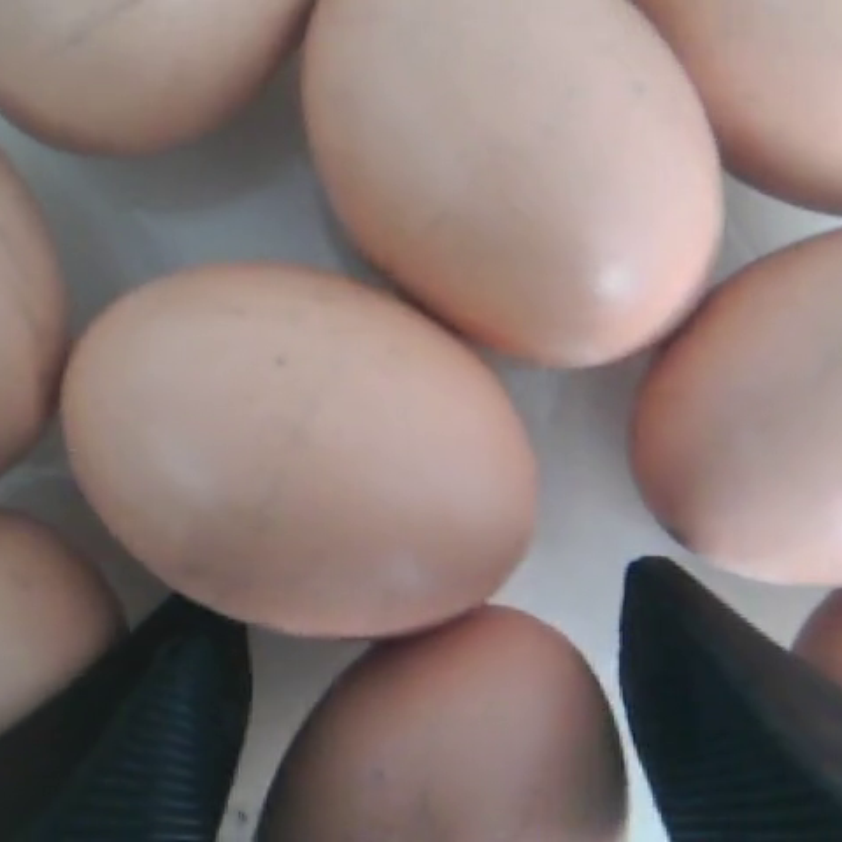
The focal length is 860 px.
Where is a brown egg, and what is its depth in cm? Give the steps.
Position in the image: (516, 162)
Edge pixels: (327, 183), (718, 183)
Apparent size = 718 - 327 = 391 px
True size ~ 4.3 cm
Distance = focal length * true size / apparent size = 860 * 4.3 / 391 = 9.5 cm
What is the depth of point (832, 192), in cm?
10.4
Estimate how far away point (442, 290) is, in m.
0.094
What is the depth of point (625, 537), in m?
0.137
